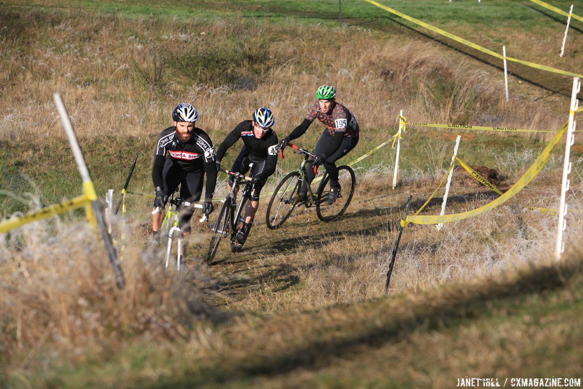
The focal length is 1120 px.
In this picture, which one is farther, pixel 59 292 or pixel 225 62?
pixel 225 62

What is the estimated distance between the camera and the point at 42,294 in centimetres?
759

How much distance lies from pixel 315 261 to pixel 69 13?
110ft

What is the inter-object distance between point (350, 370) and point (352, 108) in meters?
33.8

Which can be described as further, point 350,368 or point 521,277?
point 521,277

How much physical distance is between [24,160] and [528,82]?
1308 inches

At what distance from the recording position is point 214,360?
6.88m

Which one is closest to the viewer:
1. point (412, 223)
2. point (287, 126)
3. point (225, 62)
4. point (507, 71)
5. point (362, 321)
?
point (362, 321)

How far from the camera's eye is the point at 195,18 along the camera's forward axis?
51.0m

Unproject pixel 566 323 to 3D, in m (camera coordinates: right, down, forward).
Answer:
(1.74, 0.81, 7.10)

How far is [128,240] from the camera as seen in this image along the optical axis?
30.5ft

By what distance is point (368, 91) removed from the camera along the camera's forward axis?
43219mm

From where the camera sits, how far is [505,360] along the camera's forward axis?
21.1ft

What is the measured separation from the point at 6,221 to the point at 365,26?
5142 centimetres

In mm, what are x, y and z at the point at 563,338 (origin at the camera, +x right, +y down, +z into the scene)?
(1636, 867, 6758)

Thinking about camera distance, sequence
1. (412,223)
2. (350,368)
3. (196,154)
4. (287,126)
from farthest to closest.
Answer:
1. (287,126)
2. (412,223)
3. (196,154)
4. (350,368)

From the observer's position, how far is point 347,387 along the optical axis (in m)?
6.08

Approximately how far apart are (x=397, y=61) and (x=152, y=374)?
4262 centimetres

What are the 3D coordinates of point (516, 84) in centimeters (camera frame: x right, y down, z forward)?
(1068, -524, 5331)

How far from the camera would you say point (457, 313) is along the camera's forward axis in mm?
7586

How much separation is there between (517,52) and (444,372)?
54.5 m

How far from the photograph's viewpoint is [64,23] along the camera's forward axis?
150ft

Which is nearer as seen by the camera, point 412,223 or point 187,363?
point 187,363
